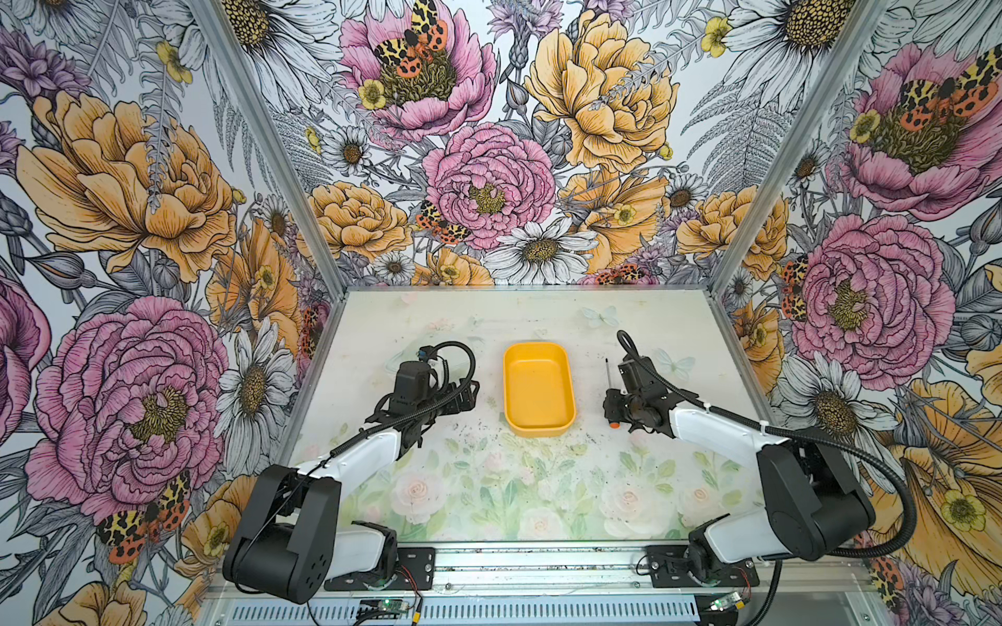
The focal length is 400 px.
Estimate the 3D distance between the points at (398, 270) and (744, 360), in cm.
105.6
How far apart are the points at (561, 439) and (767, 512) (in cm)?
48.5
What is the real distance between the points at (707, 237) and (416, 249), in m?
0.850
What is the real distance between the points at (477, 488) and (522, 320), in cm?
49.1
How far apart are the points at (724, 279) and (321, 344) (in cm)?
123.8
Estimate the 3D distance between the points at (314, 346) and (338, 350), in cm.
9.4
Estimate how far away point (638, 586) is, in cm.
73.5
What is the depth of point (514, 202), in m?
1.051
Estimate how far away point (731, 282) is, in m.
1.212
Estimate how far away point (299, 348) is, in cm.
105.6
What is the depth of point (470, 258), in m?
1.194
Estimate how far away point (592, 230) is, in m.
1.123
